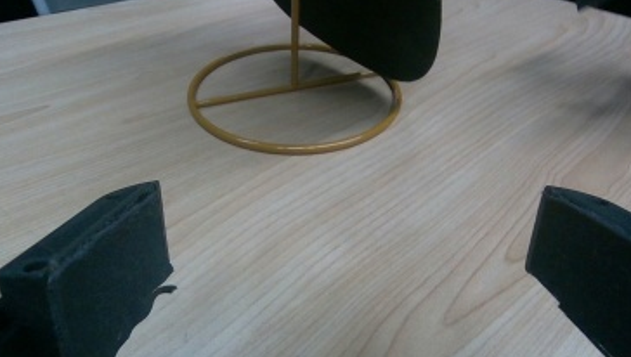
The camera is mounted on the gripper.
The range offset of point (482, 0) beyond point (113, 285) is 40.1 centimetres.
In camera coordinates, point (45, 38) has a depth of 35.6 centimetres.
In this image, the depth of point (482, 136) is roughly 25.5 centimetres.
The camera sees point (267, 70) at a depth of 31.6 centimetres.
In this image, the depth of point (591, 92) is roughly 30.5 centimetres.
Measured from the camera, point (611, 75) is 32.9 centimetres away.
